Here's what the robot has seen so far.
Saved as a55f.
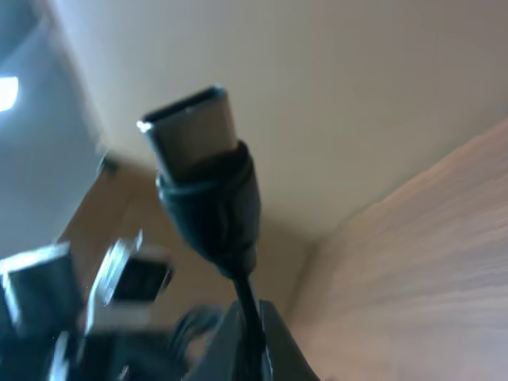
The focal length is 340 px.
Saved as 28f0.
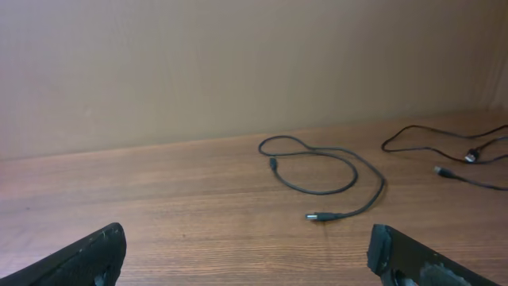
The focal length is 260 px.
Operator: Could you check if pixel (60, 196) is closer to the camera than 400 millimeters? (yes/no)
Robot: No
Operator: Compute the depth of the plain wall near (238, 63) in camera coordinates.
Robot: I'd say 578 millimeters.
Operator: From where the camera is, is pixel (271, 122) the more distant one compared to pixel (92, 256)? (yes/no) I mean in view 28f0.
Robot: Yes
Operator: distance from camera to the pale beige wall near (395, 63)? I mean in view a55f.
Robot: Approximately 447 millimeters.
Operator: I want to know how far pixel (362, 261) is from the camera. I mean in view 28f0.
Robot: It's 285 millimeters away.
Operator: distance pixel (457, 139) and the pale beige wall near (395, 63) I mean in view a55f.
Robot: Roughly 159 millimeters in a straight line.
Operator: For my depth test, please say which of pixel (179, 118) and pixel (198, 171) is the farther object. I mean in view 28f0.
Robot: I think pixel (179, 118).
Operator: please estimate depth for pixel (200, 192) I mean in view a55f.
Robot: It's 71 millimeters away.
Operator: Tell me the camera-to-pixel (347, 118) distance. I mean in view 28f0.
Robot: Approximately 622 millimeters.
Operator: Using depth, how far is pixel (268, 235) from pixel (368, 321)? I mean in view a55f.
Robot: About 606 millimeters apart.
